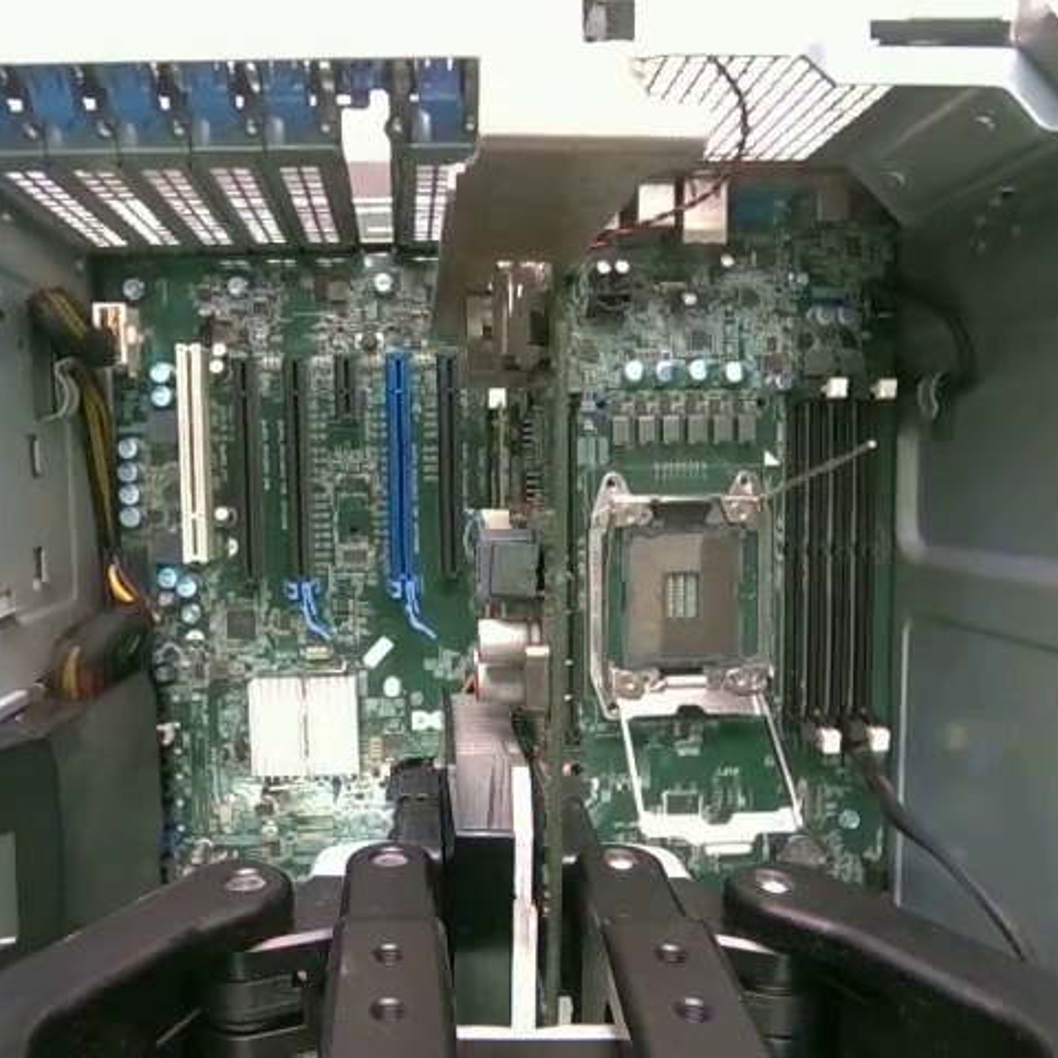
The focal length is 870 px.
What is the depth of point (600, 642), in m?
0.36
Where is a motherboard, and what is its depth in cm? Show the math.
Location: (362, 523)
Edges: (124, 540), (889, 540)
Size in pixels = 889 − 124 = 765 px
True size ≈ 31.7 cm
Distance = focal length × true size / size in pixels = 870 × 31.7 / 765 = 36.1 cm
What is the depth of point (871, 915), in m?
0.09
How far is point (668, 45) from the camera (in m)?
0.20
